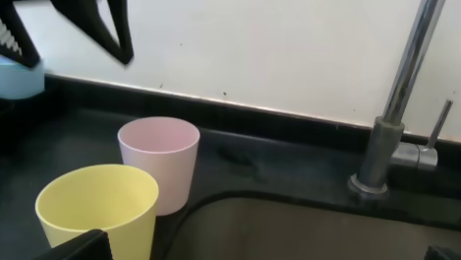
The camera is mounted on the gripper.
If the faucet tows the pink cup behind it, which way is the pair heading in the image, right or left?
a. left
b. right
b
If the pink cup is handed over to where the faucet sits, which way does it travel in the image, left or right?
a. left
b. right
b
